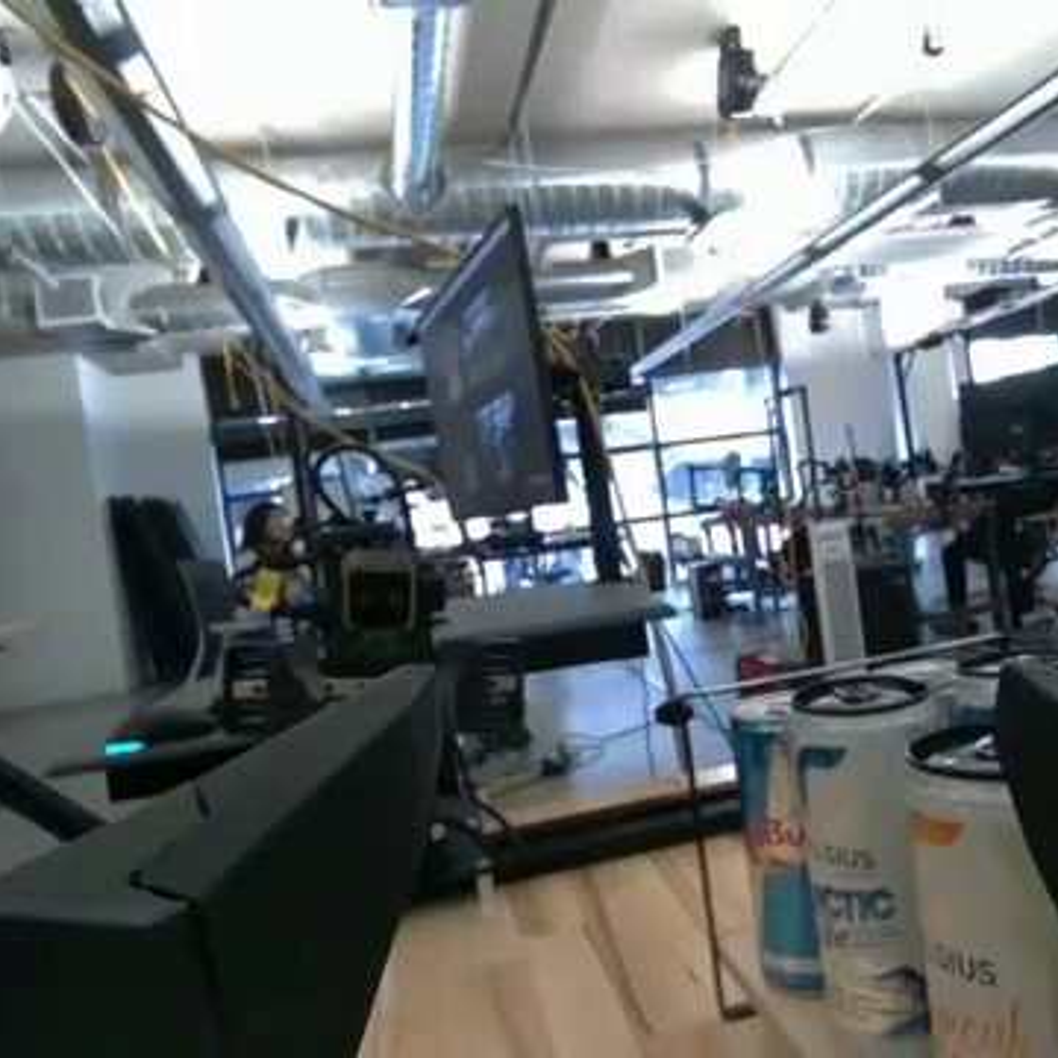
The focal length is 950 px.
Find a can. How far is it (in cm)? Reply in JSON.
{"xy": [759, 715], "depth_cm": 45.4}
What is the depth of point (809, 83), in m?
4.064
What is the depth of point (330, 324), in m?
5.135
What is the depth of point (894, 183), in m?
4.419
